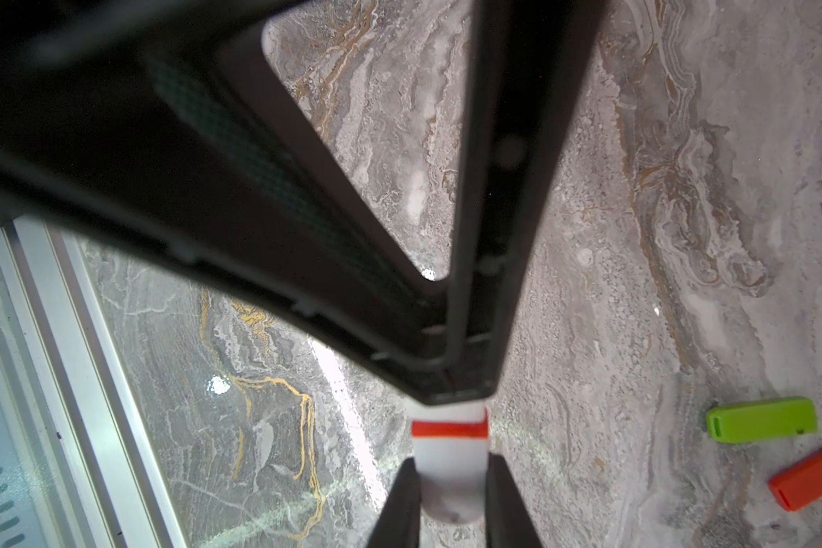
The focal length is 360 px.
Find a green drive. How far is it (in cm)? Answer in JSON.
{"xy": [761, 420], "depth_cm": 20.8}
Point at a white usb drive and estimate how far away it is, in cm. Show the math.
Position in the image: (450, 449)
Endpoints: (415, 463), (487, 460)
Span in pixels = √((487 − 415)² + (463 − 460)²) = 72 px
Actual span ≈ 1.7 cm
Depth = focal length × actual span ÷ span in pixels = 360 × 1.7 ÷ 72 = 8.5 cm
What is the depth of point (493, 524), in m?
0.071
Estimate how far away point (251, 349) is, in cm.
23.8
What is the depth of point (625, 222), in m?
0.226
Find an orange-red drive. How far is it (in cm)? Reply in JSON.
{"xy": [821, 481], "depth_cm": 20.5}
